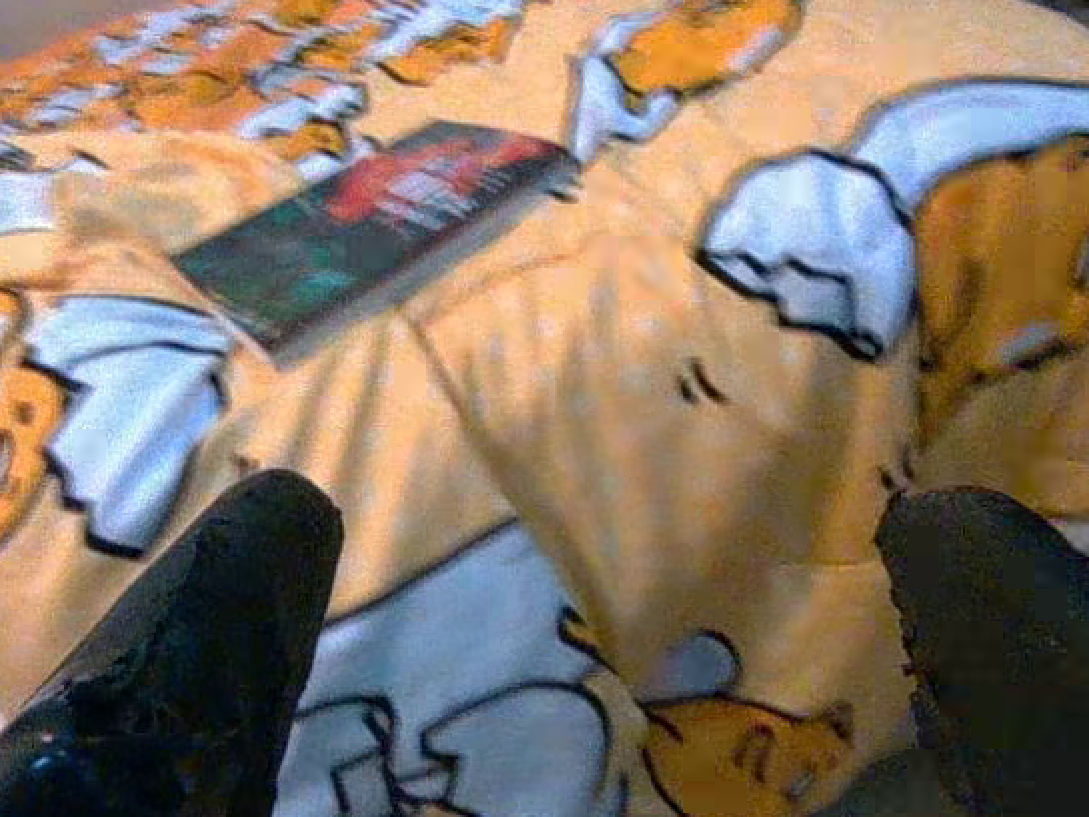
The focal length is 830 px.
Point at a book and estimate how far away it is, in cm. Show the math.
Position in the image: (335, 255)
Edge pixels: (223, 316), (550, 142)
Size in the image = sqrt((550 - 223)**2 + (316 - 142)**2) = 370 px
True size ~ 20.3 cm
Distance from the camera = focal length * true size / size in the image = 830 * 20.3 / 370 = 45.5 cm
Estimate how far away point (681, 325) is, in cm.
40.4
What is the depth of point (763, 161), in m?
0.424
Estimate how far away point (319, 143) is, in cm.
58.6
